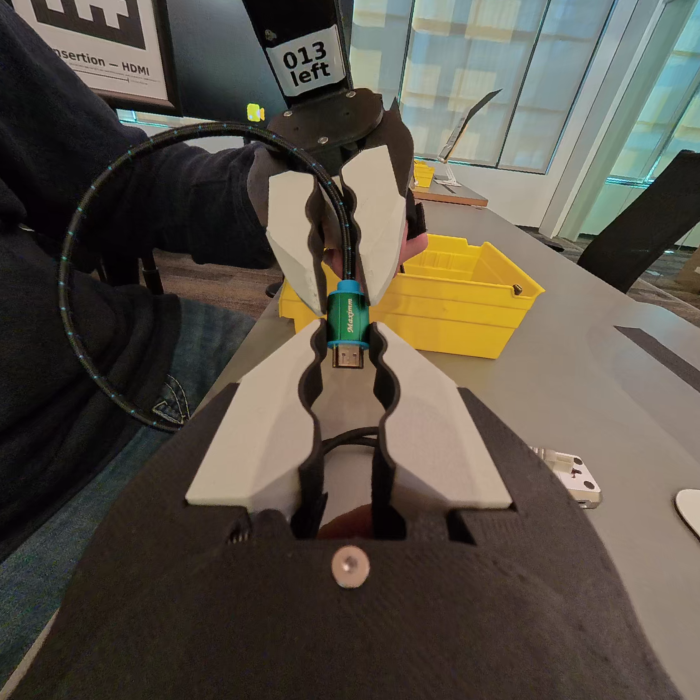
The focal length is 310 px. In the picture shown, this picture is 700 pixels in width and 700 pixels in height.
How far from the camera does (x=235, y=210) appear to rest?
31.4cm

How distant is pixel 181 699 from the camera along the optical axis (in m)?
0.037

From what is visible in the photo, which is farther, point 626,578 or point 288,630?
point 626,578

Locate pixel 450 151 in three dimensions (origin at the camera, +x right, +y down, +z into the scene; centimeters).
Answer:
(63.5, -125.2, 196.7)

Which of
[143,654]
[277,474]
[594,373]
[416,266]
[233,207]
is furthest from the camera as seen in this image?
[416,266]

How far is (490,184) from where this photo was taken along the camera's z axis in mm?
4554

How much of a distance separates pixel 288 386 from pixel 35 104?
1.221 feet

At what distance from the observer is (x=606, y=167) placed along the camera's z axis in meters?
4.013

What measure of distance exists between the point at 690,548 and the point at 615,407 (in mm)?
158

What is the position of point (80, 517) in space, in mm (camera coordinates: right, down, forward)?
(-192, 119, 219)

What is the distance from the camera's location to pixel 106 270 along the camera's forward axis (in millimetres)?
479

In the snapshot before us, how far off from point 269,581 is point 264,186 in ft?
0.604

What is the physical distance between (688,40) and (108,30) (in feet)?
19.240

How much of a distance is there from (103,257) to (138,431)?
344mm

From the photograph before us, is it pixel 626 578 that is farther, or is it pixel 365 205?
pixel 626 578

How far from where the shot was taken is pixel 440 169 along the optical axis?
405.1 centimetres

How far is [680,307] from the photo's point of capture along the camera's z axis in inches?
104.71

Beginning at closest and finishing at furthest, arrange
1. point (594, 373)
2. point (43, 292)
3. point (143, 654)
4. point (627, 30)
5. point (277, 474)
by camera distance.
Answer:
point (143, 654), point (277, 474), point (43, 292), point (594, 373), point (627, 30)

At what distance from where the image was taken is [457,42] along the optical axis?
3786 millimetres

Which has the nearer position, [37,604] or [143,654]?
[143,654]

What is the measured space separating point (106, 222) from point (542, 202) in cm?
571.2

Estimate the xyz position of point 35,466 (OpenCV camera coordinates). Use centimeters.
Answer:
(-20.6, 7.6, 20.2)

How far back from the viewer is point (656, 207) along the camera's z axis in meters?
1.006
